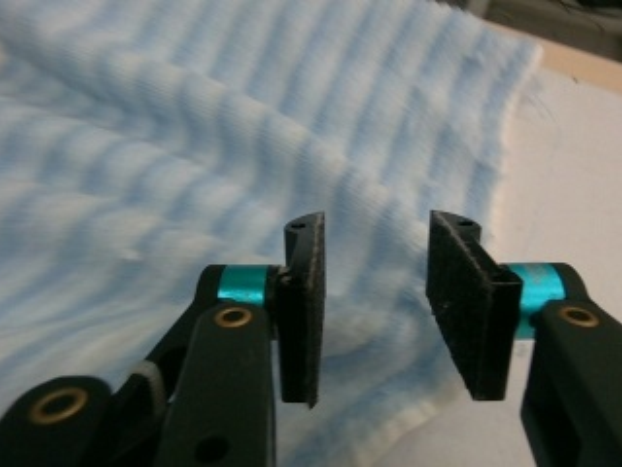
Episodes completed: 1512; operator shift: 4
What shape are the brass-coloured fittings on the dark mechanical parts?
The brass-coloured fittings are ring-shaped.
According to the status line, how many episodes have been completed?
A total of 1512 episodes have been completed.
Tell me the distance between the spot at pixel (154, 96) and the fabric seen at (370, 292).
Best guess: 130 millimeters.
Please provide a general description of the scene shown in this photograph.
A blue and white striped cloth lies rumpled across a pale surface. In the foreground, a black gripper with two open jaws and teal bands extends into view. The space between the jaws appears to hold no object.
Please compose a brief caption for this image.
An open robotic gripper is positioned above a rumpled striped cloth.
